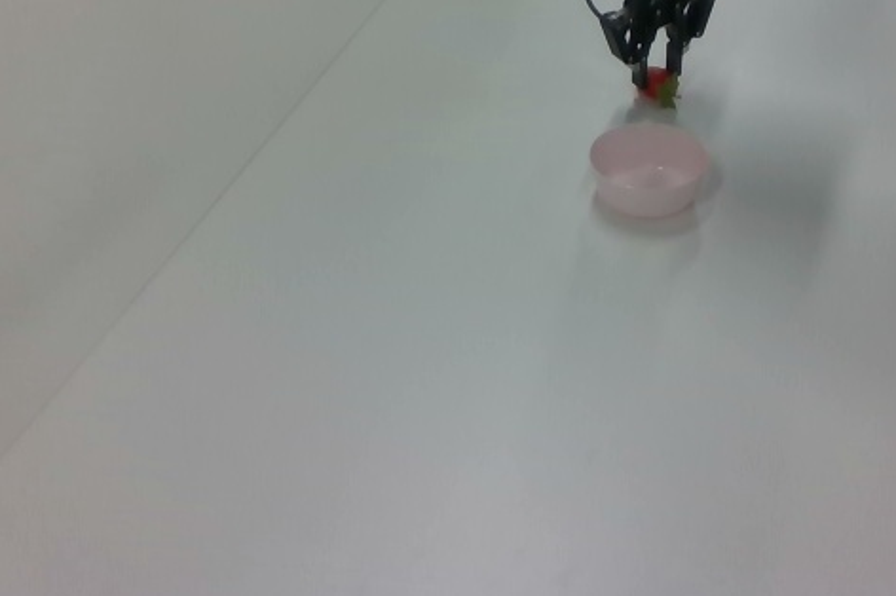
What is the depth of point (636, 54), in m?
1.277
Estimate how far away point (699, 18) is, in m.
1.284
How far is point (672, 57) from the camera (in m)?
1.315
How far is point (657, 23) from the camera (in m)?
1.254
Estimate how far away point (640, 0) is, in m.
1.234
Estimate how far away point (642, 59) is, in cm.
127.7
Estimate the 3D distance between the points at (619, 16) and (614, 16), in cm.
0.6
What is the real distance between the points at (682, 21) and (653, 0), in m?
0.049
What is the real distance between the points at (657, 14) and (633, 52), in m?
0.053
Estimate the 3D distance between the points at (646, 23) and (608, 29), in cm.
4.2
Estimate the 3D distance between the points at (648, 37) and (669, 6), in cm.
4.0
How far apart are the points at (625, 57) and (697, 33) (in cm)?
9.5
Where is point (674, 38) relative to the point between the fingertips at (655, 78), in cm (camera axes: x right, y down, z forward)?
1.7, -4.3, -2.1
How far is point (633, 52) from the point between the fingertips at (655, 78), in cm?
6.4
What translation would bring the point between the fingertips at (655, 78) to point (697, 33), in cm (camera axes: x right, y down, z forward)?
4.1, -4.9, -2.7
